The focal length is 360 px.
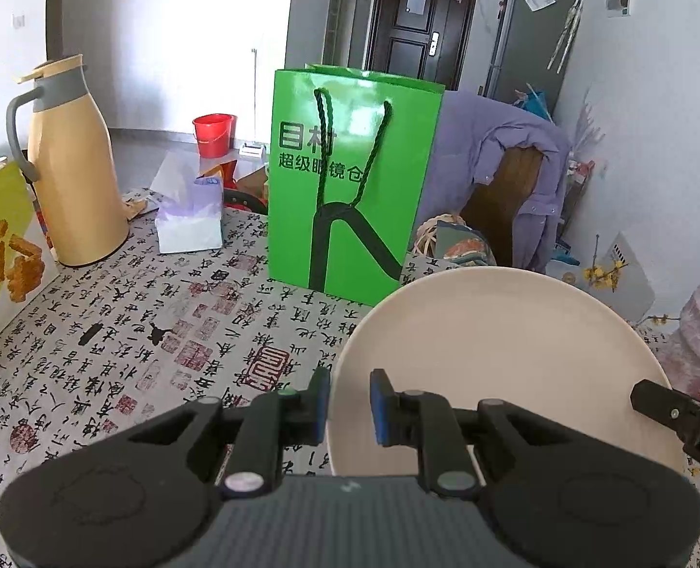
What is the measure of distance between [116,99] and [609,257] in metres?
4.235

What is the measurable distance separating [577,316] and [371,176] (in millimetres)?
257

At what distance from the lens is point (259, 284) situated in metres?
0.496

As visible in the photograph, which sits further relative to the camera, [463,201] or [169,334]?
[463,201]

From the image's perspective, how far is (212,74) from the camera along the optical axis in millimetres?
2488

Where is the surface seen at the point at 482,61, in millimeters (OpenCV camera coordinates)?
(1671, -2815, 3727)

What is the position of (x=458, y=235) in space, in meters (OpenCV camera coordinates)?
(0.275, -0.124, 0.890)

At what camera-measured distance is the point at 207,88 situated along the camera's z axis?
101.47 inches

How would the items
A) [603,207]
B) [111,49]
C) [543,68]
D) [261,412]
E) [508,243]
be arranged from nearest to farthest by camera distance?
[261,412]
[508,243]
[603,207]
[543,68]
[111,49]

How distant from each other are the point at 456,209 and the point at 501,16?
241.0cm

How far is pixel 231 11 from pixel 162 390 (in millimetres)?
2916

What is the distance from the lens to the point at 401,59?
4.058 meters

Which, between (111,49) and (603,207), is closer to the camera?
(603,207)

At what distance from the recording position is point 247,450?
0.069 m

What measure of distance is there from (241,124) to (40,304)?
9.025ft

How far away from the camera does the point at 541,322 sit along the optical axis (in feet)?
0.716

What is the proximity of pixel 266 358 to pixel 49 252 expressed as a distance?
0.399 meters

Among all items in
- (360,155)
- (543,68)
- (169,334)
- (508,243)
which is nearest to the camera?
(360,155)

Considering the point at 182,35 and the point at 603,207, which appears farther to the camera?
the point at 182,35

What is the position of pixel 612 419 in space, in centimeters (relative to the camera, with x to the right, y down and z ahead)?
(16.6, 8.5, 17.3)

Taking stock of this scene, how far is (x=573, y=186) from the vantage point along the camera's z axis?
169.7cm

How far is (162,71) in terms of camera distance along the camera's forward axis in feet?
8.287

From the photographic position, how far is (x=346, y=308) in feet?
1.575
